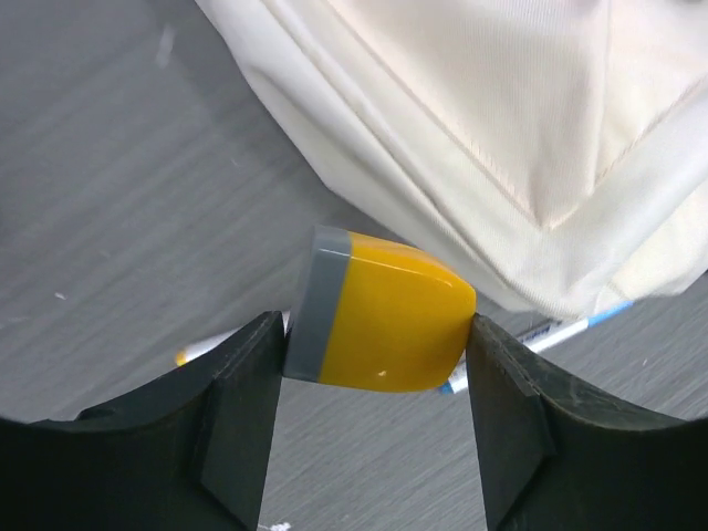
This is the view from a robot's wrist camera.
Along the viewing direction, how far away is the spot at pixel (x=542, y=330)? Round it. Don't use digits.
Twenty-seven centimetres.
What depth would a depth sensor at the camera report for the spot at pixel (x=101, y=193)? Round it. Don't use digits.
Twenty-nine centimetres.
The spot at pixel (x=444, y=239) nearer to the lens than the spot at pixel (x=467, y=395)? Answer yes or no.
Yes.
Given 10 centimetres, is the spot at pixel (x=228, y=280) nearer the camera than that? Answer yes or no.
No.
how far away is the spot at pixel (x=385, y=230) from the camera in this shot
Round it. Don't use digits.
Twenty-eight centimetres.
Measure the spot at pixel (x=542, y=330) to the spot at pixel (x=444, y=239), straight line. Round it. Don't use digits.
Eleven centimetres.
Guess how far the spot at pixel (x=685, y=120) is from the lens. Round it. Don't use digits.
Eighteen centimetres.
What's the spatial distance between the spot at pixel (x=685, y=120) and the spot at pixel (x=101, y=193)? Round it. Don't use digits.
Thirty centimetres.
